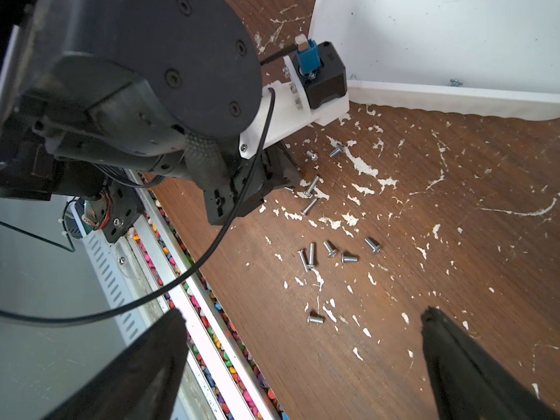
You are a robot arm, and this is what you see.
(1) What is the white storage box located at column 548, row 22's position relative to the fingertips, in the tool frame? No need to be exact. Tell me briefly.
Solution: It's 22 cm right, 9 cm up and 21 cm forward.
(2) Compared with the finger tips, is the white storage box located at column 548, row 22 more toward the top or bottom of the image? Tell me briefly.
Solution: The white storage box located at column 548, row 22 is nearer the top of the image than the finger tips.
